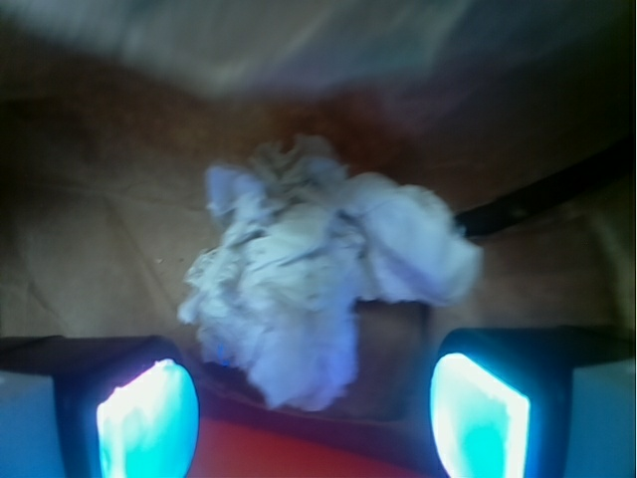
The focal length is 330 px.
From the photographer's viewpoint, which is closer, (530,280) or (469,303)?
(530,280)

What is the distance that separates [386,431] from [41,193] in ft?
0.416

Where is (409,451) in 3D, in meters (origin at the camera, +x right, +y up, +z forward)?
(0.031, -0.060, 0.092)

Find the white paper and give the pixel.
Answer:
(318, 289)

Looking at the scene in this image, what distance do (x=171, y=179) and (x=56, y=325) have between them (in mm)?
54

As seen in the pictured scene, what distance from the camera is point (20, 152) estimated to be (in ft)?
0.296

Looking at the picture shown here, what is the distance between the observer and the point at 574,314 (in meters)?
0.068

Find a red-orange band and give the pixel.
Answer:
(299, 453)

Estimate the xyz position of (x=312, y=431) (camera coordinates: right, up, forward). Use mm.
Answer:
(3, -53, 91)

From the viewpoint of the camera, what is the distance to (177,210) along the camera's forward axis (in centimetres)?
10.4

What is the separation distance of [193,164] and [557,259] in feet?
0.333

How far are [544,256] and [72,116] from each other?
0.424ft

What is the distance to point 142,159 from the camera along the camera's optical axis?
101 millimetres

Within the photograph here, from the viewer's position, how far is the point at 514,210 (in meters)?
0.074

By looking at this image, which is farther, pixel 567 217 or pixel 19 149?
pixel 19 149

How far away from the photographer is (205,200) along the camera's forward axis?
0.106 metres

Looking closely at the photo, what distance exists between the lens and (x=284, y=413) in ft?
0.298

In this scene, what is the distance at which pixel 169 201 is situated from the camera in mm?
104
